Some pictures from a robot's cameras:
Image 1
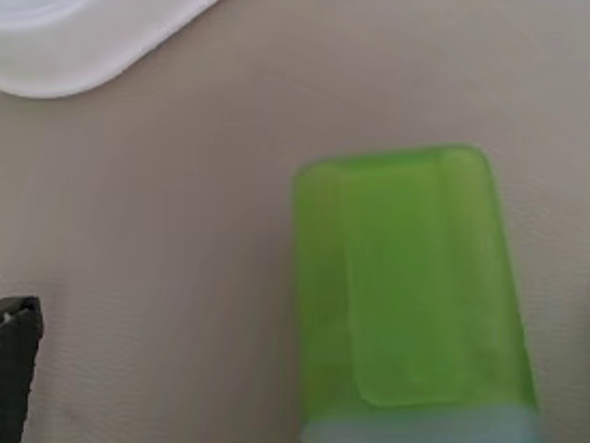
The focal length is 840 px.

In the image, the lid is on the right.
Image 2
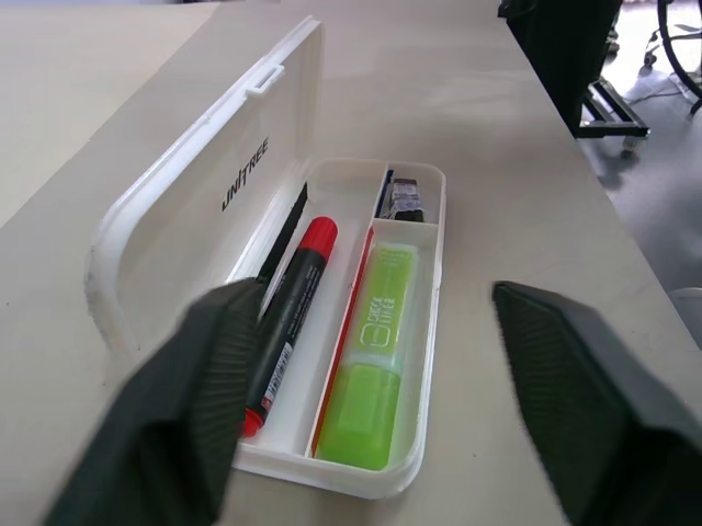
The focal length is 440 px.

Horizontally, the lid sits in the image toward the left.
